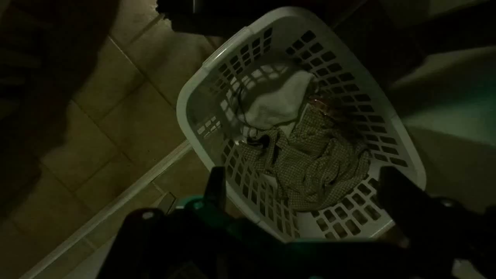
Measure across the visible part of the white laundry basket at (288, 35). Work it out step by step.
Physical span ≈ 61.4 cm
Opposite edges: (227, 41), (376, 236)
Span in pixels = √((376 − 227)² + (236 − 41)²) = 245 px
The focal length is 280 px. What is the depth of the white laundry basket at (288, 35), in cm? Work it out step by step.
Depth = focal length × physical span / span in pixels = 280 × 61.4 / 245 = 70.2 cm
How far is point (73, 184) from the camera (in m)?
1.071
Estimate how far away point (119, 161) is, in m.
1.060
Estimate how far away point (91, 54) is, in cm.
98.1
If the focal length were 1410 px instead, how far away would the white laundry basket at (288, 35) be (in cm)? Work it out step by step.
Depth = focal length × physical span / span in pixels = 1410 × 61.4 / 245 = 353.4 cm
